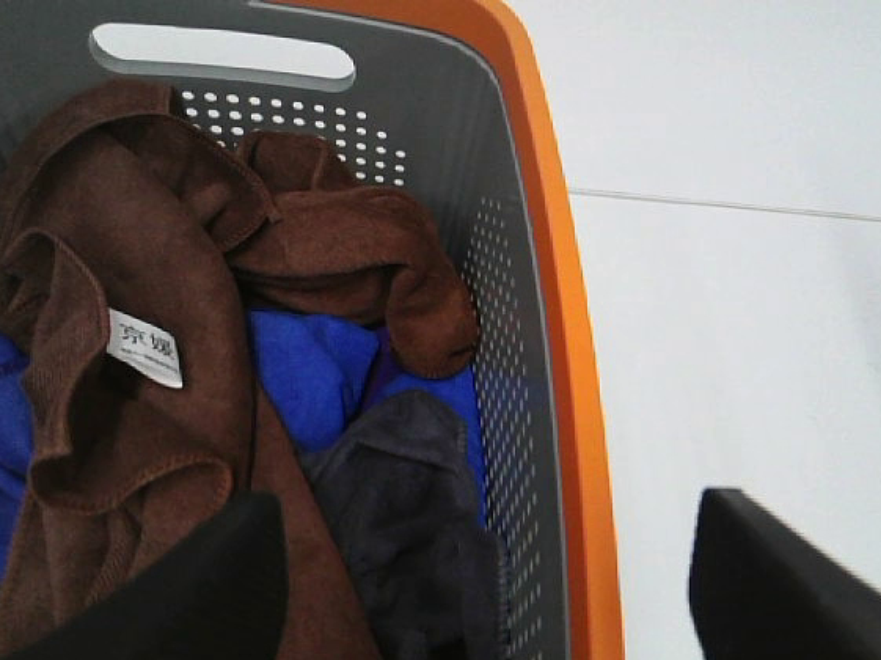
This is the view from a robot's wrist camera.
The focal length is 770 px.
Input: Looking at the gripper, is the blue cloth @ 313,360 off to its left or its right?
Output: Left, as far as I can tell.
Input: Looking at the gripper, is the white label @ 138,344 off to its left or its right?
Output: Left, as far as I can tell.
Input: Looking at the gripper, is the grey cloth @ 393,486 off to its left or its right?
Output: Left, as far as I can tell.
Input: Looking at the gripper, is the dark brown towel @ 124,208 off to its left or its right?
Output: Left, as far as I can tell.
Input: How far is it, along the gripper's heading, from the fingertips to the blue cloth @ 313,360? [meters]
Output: About 0.235 m.
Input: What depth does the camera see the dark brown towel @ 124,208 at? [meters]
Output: It's roughly 0.343 m from the lens.
